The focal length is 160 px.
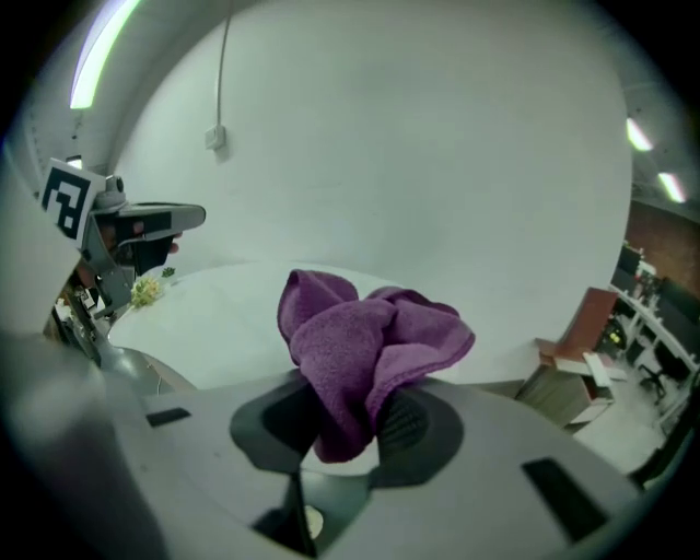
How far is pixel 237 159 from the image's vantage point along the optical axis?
1.604ft

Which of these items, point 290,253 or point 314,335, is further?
point 290,253

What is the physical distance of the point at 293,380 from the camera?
7.8 centimetres

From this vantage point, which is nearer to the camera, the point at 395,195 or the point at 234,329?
the point at 234,329

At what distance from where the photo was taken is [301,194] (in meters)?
0.517

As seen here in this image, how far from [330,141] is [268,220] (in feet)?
1.201

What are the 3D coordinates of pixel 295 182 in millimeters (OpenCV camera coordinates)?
(-195, -345, 501)

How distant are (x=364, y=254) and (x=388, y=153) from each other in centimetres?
32.9

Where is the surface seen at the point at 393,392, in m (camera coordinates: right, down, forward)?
(0.021, 0.057, 0.075)

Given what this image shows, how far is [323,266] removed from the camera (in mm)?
585

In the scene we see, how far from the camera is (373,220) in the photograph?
1.671ft

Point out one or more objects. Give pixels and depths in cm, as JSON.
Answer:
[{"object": "purple cloth", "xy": [365, 339], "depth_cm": 8.8}]

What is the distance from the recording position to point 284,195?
528 mm

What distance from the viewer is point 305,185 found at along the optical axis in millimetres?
501

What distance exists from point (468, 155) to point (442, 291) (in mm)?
455

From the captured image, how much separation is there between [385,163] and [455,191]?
0.226 meters

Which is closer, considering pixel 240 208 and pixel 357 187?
pixel 357 187

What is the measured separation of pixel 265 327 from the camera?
0.315 m
